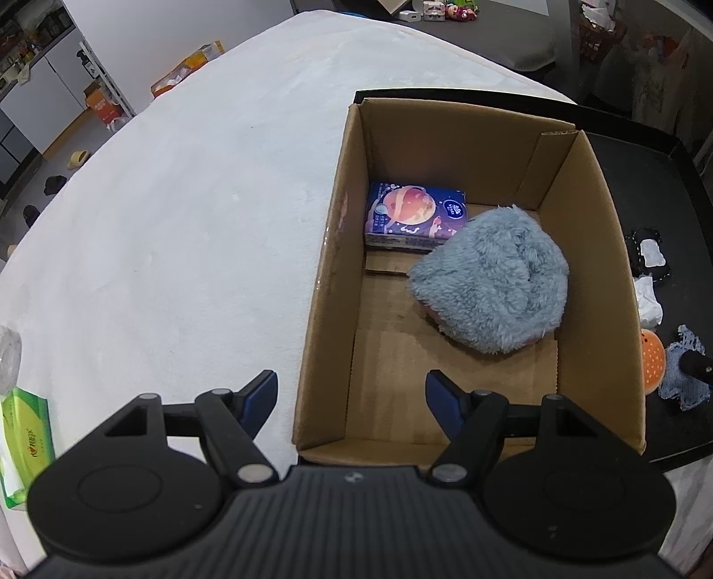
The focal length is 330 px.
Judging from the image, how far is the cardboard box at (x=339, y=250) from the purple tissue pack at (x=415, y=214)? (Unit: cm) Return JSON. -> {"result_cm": 8.4}
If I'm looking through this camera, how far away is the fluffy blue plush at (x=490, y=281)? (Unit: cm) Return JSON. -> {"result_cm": 15.1}
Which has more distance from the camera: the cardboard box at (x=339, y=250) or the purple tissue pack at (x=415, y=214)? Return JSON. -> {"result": "purple tissue pack"}
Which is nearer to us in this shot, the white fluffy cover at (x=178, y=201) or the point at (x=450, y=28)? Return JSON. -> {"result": "white fluffy cover at (x=178, y=201)"}
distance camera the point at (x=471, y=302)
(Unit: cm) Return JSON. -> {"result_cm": 15.5}
